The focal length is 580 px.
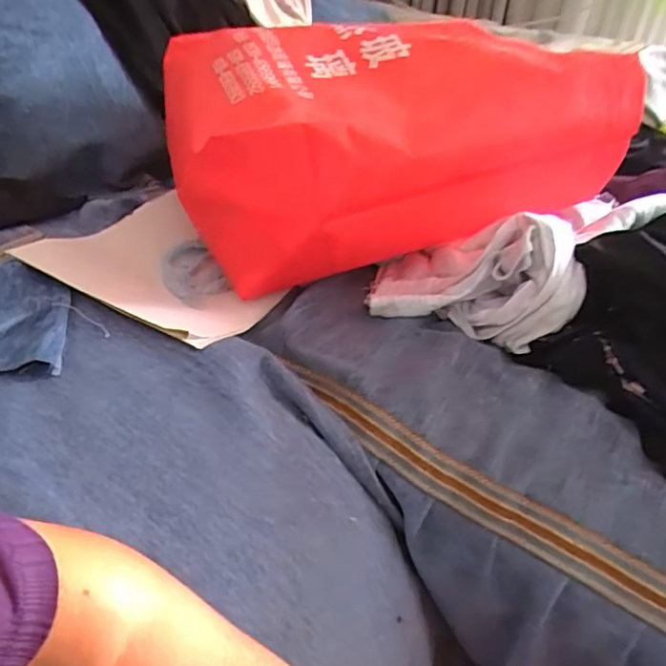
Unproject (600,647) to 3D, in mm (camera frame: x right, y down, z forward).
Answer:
(164, 192, 356)

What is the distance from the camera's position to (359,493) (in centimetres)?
40.9

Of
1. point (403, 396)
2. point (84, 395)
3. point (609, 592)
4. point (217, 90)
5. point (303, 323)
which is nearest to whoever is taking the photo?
point (609, 592)

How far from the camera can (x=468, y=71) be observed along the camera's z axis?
19.39 inches

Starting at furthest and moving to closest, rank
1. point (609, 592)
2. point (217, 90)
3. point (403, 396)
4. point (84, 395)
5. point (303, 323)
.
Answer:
1. point (217, 90)
2. point (303, 323)
3. point (403, 396)
4. point (84, 395)
5. point (609, 592)

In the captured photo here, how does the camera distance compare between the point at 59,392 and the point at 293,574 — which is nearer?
the point at 293,574

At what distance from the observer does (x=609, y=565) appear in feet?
1.147

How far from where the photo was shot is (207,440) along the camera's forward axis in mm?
372

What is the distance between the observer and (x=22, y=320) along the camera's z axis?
426 mm

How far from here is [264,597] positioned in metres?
0.333

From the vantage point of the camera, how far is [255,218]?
0.459 meters

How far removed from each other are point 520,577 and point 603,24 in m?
1.539

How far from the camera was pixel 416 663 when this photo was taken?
1.317ft

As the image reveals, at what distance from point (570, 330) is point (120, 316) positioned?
342 mm

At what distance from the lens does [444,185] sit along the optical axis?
461 mm

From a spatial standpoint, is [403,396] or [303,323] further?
[303,323]

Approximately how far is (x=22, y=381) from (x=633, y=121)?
517 mm

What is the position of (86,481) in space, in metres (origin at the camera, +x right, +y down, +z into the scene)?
(-0.144, 0.087, 0.340)

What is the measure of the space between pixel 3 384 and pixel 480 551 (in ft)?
1.100

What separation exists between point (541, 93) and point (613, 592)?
14.52 inches

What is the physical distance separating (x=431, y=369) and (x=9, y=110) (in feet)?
1.630

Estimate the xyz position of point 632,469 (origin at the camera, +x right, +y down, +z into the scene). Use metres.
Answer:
(0.194, 0.089, 0.376)

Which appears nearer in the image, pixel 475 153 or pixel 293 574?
pixel 293 574
